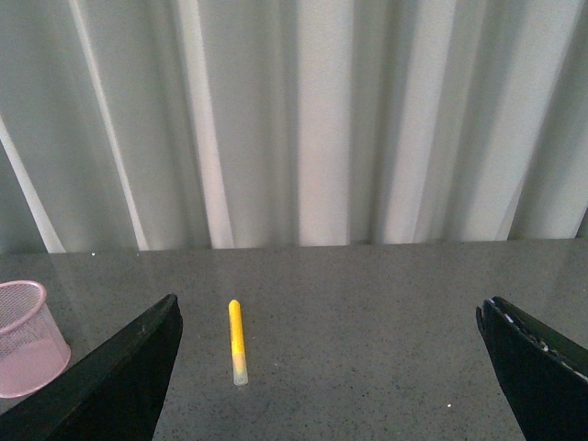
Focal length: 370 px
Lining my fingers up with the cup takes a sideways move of 11 inches to the left.
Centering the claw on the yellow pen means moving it 3 inches to the left and 11 inches down.
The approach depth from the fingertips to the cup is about 8 inches.
